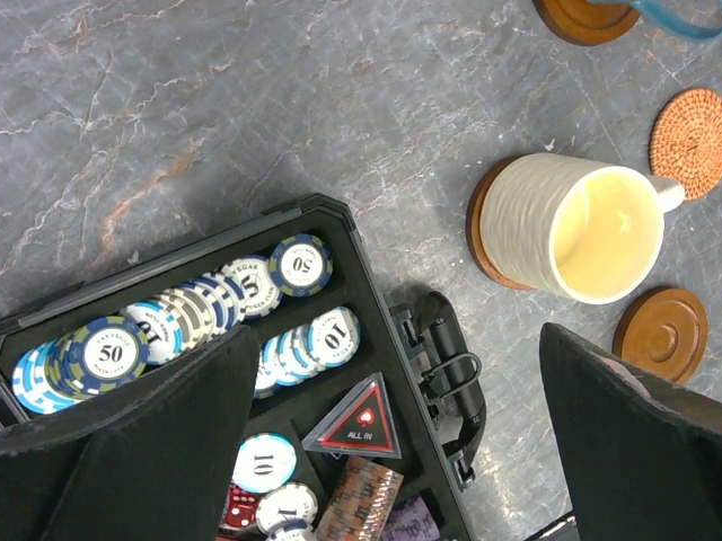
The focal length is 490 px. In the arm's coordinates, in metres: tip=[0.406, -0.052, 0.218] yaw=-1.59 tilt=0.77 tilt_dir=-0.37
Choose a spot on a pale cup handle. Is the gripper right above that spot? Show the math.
Pale cup handle: at (668, 188)
Spot straight below the gripper: (315, 259)
Gap right in the picture ≈ 0.237 m
Gap up in the picture ≈ 0.042 m
Picture right, in the arm's axes = (cos(yaw), sin(yaw)) = (cos(-1.59), sin(-1.59)) = (-0.019, -1.000)
Picture up, in the arm's axes = (-sin(yaw), cos(yaw)) = (1.000, -0.019)
Move = gap right · picture right + gap up · picture up = 0.237 · (-0.019, -1.000) + 0.042 · (1.000, -0.019) = (0.037, -0.238) m
Goal = tip + move = (0.406, -0.052) + (0.037, -0.238) = (0.443, -0.290) m
Length of the move = √(0.037² + (-0.238)²) = 0.241 m
Lined up (within 0.02 m)? 0.241 ≥ 0.02, so no
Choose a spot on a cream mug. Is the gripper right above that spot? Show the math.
Cream mug: at (596, 259)
Spot straight below the gripper: (315, 259)
Gap right in the picture ≈ 0.204 m
Gap up in the picture ≈ -0.010 m
Picture right, in the arm's axes = (cos(yaw), sin(yaw)) = (cos(-1.59), sin(-1.59)) = (-0.019, -1.000)
Picture up, in the arm's axes = (-sin(yaw), cos(yaw)) = (1.000, -0.019)
Move = gap right · picture right + gap up · picture up = 0.204 · (-0.019, -1.000) + (-0.010) · (1.000, -0.019) = (-0.014, -0.204) m
Goal = tip + move = (0.406, -0.052) + (-0.014, -0.204) = (0.392, -0.256) m
Length of the move = √((-0.014)² + (-0.204)²) = 0.204 m
Lined up (within 0.02 m)? 0.204 ≥ 0.02, so no
